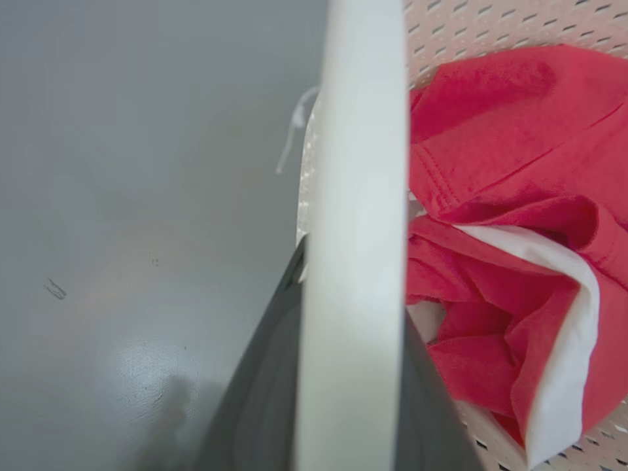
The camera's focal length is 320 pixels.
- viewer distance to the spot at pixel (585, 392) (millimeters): 137
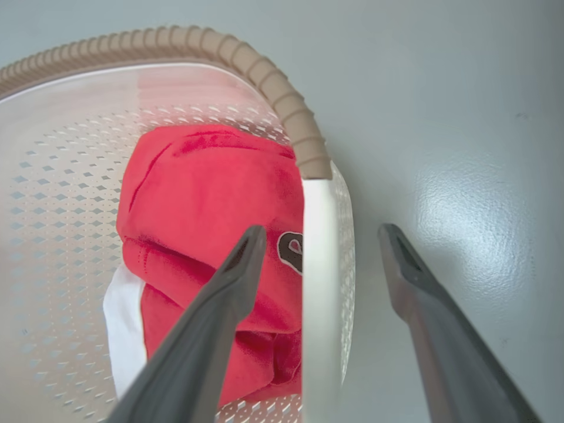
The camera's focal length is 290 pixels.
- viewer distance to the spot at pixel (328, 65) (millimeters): 178
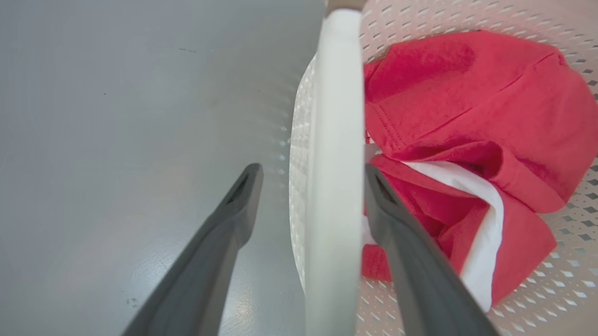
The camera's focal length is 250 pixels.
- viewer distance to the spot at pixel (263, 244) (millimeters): 228
